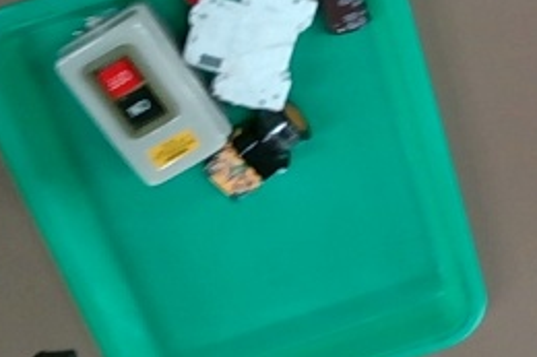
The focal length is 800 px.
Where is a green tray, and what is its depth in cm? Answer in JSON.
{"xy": [226, 308], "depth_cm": 58.0}
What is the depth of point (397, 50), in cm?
50.6
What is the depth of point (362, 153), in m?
0.552
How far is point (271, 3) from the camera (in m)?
0.473
